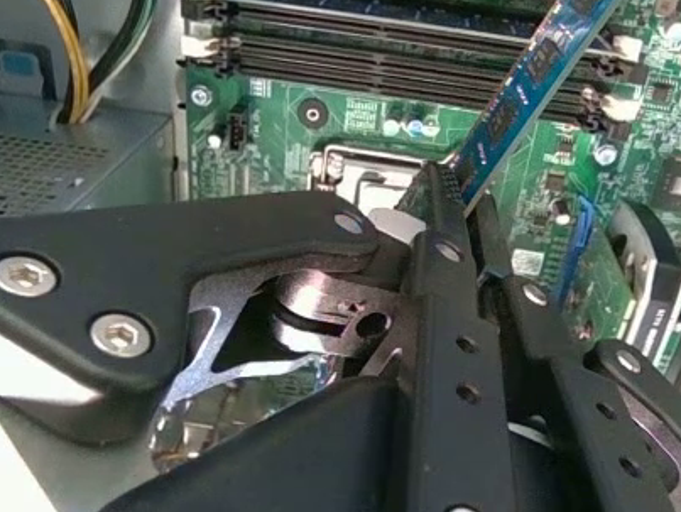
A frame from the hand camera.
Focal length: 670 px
Question: What's the depth to the spot at (382, 125)? Roughly is fine. Spell it out.
Answer: Twenty-five centimetres

Question: What depth would a depth sensor at the camera report for the spot at (212, 359)? Roughly is fine. Spell it out.
Answer: Eleven centimetres

Question: What's the camera's distance to the spot at (397, 225)? Roughly is fine. Spell it out.
Answer: Fourteen centimetres

Question: From this vantage point, how far off is the spot at (602, 217)? Roughly is fine. Spell it out.
Answer: Twenty-six centimetres

